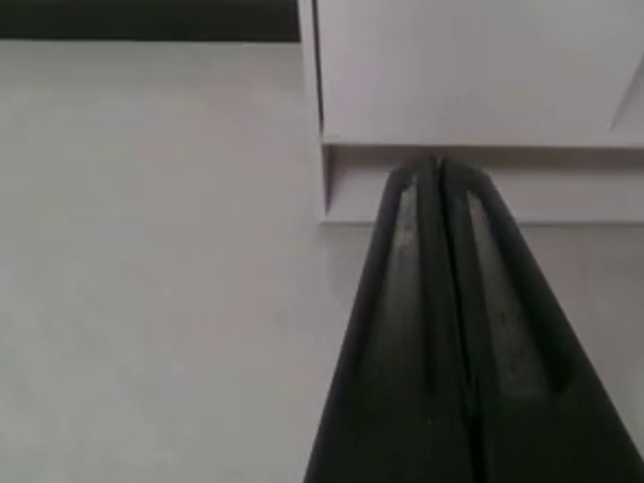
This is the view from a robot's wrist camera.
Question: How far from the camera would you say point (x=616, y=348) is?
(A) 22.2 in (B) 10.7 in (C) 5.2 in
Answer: A

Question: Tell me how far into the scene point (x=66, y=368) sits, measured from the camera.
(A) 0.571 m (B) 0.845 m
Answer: A

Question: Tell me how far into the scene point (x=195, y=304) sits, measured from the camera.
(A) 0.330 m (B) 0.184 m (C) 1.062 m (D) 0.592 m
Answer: D

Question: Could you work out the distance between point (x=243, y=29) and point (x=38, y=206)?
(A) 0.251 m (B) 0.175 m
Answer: A

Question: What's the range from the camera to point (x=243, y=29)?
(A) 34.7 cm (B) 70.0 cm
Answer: B

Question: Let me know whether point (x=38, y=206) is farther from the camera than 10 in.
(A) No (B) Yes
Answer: B

